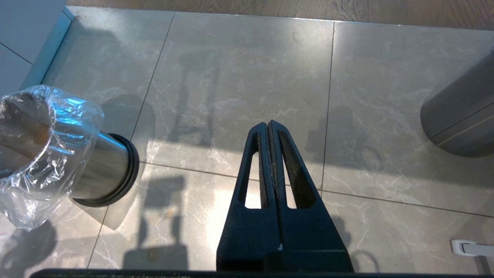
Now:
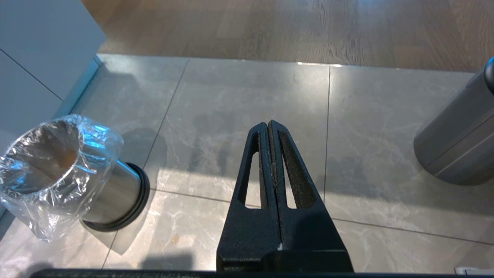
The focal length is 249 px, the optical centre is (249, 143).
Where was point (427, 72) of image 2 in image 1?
[443, 30]
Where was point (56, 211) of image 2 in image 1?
[33, 196]
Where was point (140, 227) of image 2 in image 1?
[132, 202]
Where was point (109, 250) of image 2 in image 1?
[102, 225]
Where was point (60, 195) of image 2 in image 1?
[35, 180]
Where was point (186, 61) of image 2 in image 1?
[172, 15]
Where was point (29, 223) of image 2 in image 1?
[4, 211]
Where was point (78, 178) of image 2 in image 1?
[53, 160]
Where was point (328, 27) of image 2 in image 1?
out of view
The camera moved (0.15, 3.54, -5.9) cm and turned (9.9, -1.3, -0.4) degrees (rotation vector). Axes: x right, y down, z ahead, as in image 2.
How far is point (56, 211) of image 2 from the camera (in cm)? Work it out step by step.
Same point in image 1: (33, 196)
Lens distortion: small
Corrected for the turn = (33, 196) rotated by (-9.9, 1.3, 0.4) degrees = (31, 240)
Shift in y = 240 - 211 = 29 px
Pixels from centre = 240 - 143 = 97 px
Depth = (focal length × move down - pixels from centre × move ahead) / shift = (249 × 3.54 - 97 × (-5.9)) / 29 = (881.46 - (-572.3)) / 29 = 1453.76 / 29 = 50.1 cm
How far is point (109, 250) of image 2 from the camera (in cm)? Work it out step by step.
Same point in image 1: (102, 225)
Lens distortion: small
Corrected for the turn = (102, 225) rotated by (-9.9, 1.3, 0.4) degrees = (98, 273)
Shift in y = 273 - 250 = 23 px
Pixels from centre = 273 - 143 = 130 px
Depth = (focal length × move down - pixels from centre × move ahead) / shift = (249 × 3.54 - 130 × (-5.9)) / 23 = (881.46 - (-767)) / 23 = 1648.46 / 23 = 71.7 cm
